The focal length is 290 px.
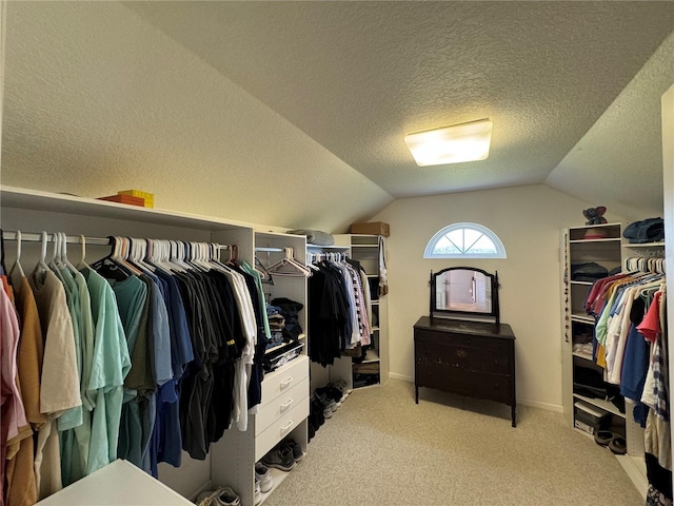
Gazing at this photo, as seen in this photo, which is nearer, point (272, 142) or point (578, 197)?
point (272, 142)

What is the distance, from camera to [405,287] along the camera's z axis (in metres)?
3.56

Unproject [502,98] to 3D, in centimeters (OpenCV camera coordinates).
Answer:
(81, -75, 140)

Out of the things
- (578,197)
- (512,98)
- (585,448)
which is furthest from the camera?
(578,197)

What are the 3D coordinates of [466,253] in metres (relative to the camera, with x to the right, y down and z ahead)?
(1.49, 0.01, 3.32)

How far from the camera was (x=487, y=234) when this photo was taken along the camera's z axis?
3.24 meters

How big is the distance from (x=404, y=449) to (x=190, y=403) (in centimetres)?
177

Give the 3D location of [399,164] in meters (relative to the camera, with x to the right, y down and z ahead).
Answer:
(0.51, -0.72, 2.35)

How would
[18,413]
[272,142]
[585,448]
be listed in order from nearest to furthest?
[18,413] → [272,142] → [585,448]

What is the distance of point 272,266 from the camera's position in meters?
2.36

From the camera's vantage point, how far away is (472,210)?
3.24m

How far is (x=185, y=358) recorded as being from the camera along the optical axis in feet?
3.93

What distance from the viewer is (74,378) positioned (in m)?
0.88

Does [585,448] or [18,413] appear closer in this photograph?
[18,413]

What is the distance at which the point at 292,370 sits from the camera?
203 centimetres

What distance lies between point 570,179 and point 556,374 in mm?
1904

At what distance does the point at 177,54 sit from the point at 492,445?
126 inches

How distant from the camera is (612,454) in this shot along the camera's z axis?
221 centimetres

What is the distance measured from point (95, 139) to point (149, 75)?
0.38m

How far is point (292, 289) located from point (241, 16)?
5.91ft

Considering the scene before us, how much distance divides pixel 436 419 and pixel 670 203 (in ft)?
8.13

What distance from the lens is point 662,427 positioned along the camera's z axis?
1.42 meters

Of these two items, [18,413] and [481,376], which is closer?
[18,413]
